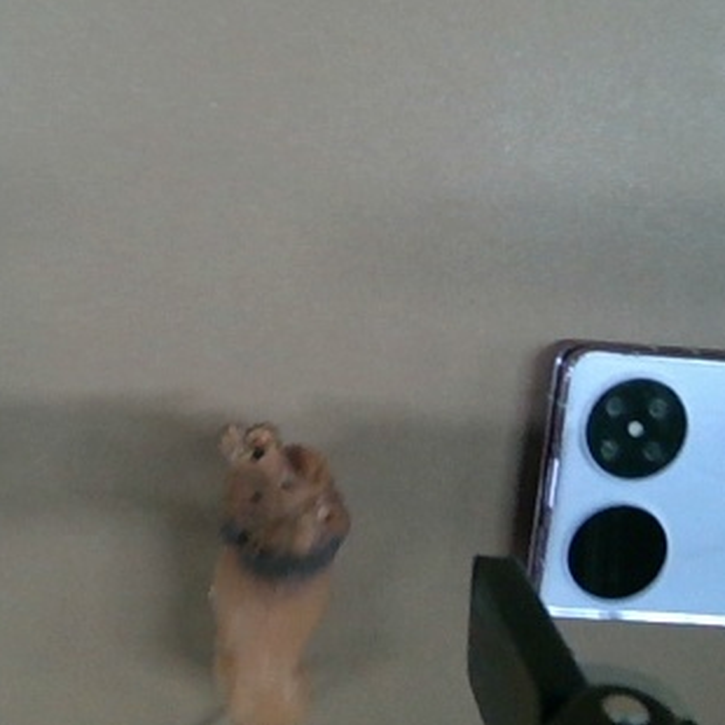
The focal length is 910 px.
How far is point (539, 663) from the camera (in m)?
0.116
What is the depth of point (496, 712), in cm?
13.3
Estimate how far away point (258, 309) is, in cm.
27.6
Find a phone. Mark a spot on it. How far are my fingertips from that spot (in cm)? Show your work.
Where the fingertips would meet: at (205, 607), depth ≈ 16.4 cm
Phone: at (667, 440), depth ≈ 26.8 cm
Forward = object depth - fingertip depth = 26.8 - 16.4 = 10.4 cm
Right of the fingertips ≈ 13.1 cm
Down from the fingertips ≈ -1.0 cm
Total distance = sqrt(forward^2 + right^2 + down^2) = sqrt(10.4^2 + 13.1^2 + (-1.0)^2) = 16.8 cm
